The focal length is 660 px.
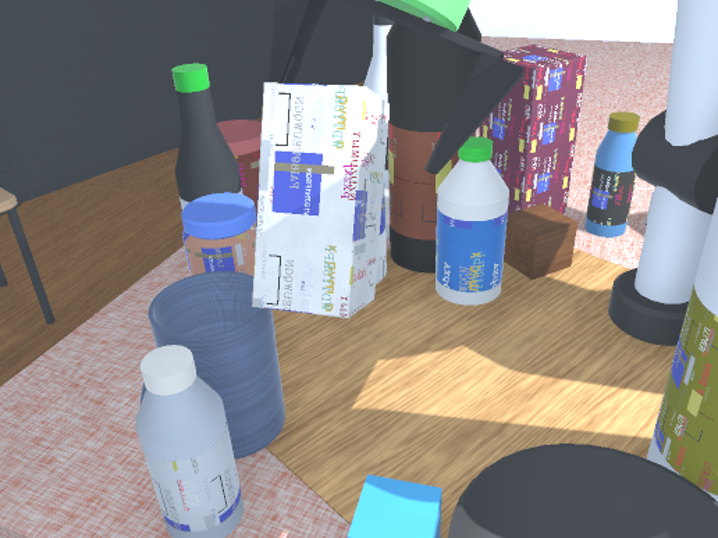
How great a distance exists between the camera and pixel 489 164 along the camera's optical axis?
59.5 centimetres

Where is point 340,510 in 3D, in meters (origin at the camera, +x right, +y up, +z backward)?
(-0.013, -0.164, -0.441)

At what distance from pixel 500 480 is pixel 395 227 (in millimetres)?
335

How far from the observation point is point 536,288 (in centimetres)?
66.5

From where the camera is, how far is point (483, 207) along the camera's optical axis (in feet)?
1.936

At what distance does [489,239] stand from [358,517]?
1.019 ft

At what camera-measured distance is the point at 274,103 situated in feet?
1.279

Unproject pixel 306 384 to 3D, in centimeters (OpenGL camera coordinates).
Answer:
(-4.4, -9.8, -55.3)

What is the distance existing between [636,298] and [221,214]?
0.365 meters

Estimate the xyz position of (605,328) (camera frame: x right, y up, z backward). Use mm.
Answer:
(225, -55, -603)

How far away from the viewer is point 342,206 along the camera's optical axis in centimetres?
38.7

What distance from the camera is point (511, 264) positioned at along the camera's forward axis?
702mm

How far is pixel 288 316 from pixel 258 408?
17.7 cm

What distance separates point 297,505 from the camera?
0.448 meters

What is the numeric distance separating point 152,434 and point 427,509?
167mm

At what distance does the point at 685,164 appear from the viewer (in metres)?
0.501

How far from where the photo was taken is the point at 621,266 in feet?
2.279

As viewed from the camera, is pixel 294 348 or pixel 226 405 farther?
pixel 294 348

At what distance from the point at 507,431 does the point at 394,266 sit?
0.856 ft
